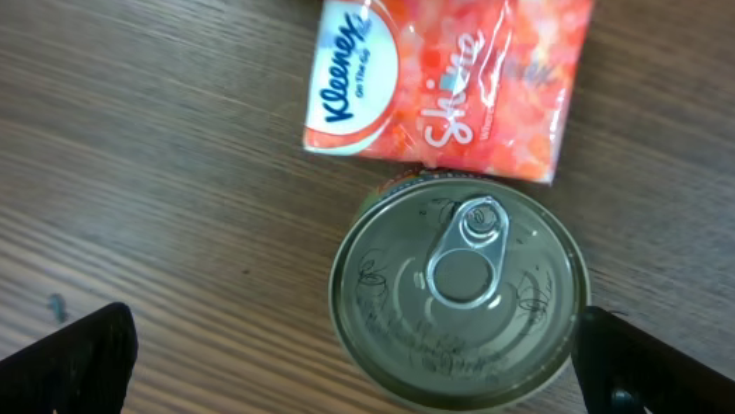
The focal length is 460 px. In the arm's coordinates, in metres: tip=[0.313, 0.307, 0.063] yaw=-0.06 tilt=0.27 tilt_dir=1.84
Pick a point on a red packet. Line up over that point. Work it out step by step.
Red packet: pixel (441, 84)
Spot straight below the gripper: (366, 261)
Offset right in the picture ≈ 0.019 m
Offset up in the picture ≈ 0.049 m
Picture right, in the arm's axes = (cos(yaw), sin(yaw)) = (cos(-0.06), sin(-0.06)) = (0.998, -0.060)
Picture up, in the arm's axes = (-sin(yaw), cos(yaw)) = (0.060, 0.998)
Move = offset right * picture right + offset up * picture up = 0.019 * (0.998, -0.060) + 0.049 * (0.060, 0.998) = (0.022, 0.048) m
Target = tip + move = (0.313, 0.307) + (0.022, 0.048) = (0.335, 0.355) m
Distance to move = sqrt(0.022^2 + 0.048^2) = 0.053 m
Lined up before the move (within 0.02 m)? 0.053 >= 0.02, so no
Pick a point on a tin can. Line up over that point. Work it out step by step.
Tin can: pixel (460, 285)
Spot straight below the gripper: (366, 261)
Offset right in the picture ≈ 0.026 m
Offset up in the picture ≈ -0.006 m
Picture right, in the arm's axes = (cos(yaw), sin(yaw)) = (cos(-0.06), sin(-0.06)) = (0.998, -0.060)
Picture up, in the arm's axes = (-sin(yaw), cos(yaw)) = (0.060, 0.998)
Move = offset right * picture right + offset up * picture up = 0.026 * (0.998, -0.060) + (-0.006) * (0.060, 0.998) = (0.026, -0.008) m
Target = tip + move = (0.313, 0.307) + (0.026, -0.008) = (0.339, 0.299) m
Distance to move = sqrt(0.026^2 + (-0.008)^2) = 0.027 m
Lined up before the move (within 0.02 m)? 0.027 >= 0.02, so no
